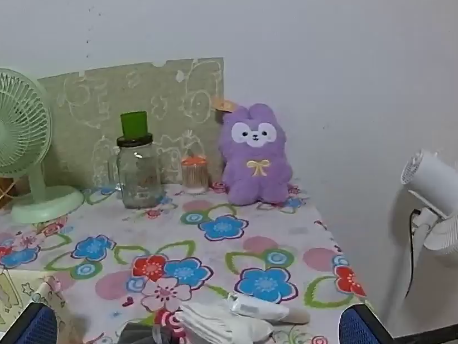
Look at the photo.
- I'm curious how wide the purple plush bunny at [254, 139] is. Use centimeters.
- 12.2 cm
- Out of the purple plush bunny at [254, 139] and the green desk fan at [3, 109], which is closer in?
- the green desk fan
- Measure the green desk fan at [3, 109] to the purple plush bunny at [254, 139], straight line. Use centimeters.
- 47.7 cm
